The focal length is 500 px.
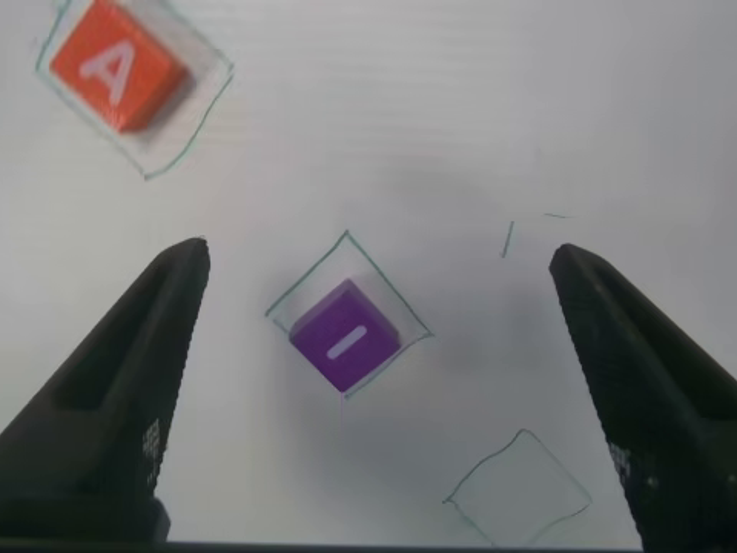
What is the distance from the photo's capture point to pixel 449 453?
0.697ft

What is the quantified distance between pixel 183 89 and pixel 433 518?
0.666 ft

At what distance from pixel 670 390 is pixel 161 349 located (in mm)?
93

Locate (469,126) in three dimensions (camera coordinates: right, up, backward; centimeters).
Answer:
(3.5, 5.2, -17.5)

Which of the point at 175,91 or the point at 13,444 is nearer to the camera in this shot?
the point at 13,444

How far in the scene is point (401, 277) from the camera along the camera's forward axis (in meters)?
0.190

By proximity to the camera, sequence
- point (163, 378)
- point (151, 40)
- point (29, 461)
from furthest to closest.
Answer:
1. point (151, 40)
2. point (163, 378)
3. point (29, 461)

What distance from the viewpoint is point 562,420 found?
0.685ft

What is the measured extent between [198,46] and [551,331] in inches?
6.51

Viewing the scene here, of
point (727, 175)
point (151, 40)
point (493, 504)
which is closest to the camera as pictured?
point (151, 40)

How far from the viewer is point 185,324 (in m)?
0.114

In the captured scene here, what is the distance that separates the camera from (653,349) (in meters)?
0.093

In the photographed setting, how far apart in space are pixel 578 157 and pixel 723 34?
5.7cm

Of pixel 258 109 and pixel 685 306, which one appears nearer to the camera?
pixel 258 109

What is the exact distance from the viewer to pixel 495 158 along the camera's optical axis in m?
0.178

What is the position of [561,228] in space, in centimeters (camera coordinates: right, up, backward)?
(7.0, 1.8, -18.6)

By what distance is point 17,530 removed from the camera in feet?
0.202

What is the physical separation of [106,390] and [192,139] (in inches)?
4.47

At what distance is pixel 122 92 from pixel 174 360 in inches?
3.87

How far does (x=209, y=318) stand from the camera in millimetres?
193

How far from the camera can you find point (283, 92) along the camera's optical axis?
0.170m

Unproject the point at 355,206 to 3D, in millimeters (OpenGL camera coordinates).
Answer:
(-5, 25, -182)

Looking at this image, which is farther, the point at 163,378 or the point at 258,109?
the point at 258,109
